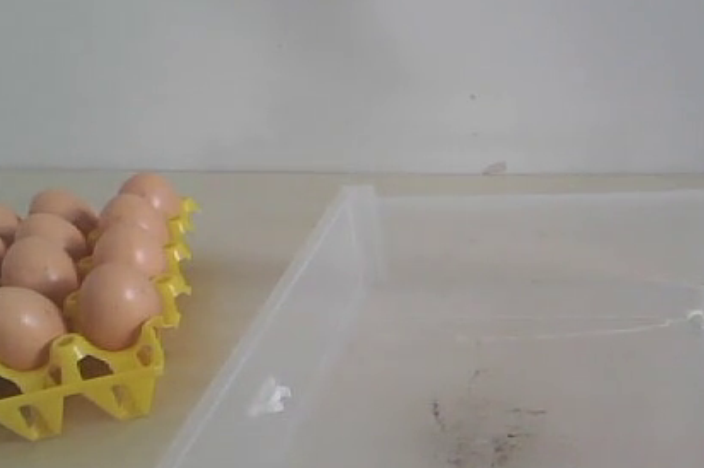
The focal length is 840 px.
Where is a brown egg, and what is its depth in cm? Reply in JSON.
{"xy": [117, 299], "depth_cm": 47.0}
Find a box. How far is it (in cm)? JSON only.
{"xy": [569, 354], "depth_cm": 47.4}
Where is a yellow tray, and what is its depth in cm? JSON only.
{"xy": [117, 380], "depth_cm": 46.0}
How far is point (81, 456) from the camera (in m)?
0.445
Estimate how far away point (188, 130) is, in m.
0.771
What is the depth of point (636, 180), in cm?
66.5
